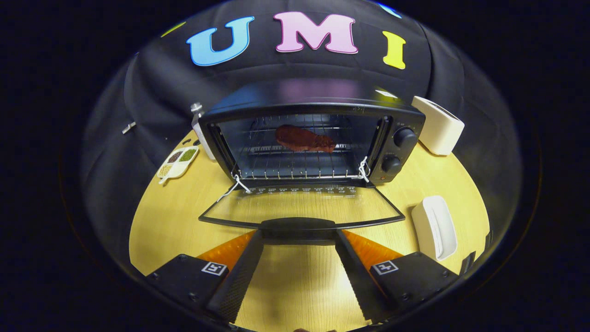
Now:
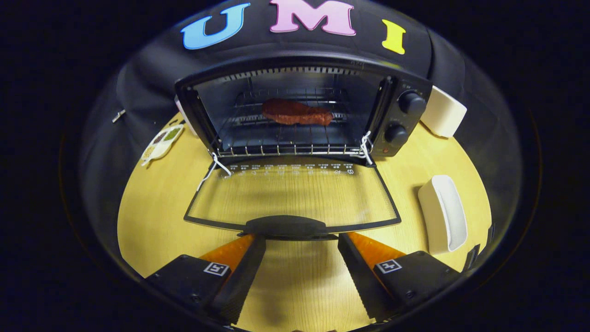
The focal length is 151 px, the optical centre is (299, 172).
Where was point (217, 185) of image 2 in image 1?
[237, 207]
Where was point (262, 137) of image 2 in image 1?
[277, 167]
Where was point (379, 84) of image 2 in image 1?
[376, 123]
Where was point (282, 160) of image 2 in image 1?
[295, 184]
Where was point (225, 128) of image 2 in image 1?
[242, 157]
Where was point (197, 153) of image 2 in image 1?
[215, 176]
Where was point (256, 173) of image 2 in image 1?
[272, 193]
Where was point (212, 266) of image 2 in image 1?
on the gripper
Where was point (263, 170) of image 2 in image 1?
[278, 192]
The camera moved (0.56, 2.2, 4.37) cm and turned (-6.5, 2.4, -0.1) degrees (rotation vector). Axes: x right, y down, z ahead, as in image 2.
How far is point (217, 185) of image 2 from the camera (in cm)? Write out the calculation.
Same point in image 1: (237, 207)
Lens distortion: too large to triangulate
Depth ≈ 22.5 cm
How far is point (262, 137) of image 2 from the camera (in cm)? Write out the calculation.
Same point in image 1: (277, 167)
Lens distortion: too large to triangulate
Depth ≈ 26.3 cm
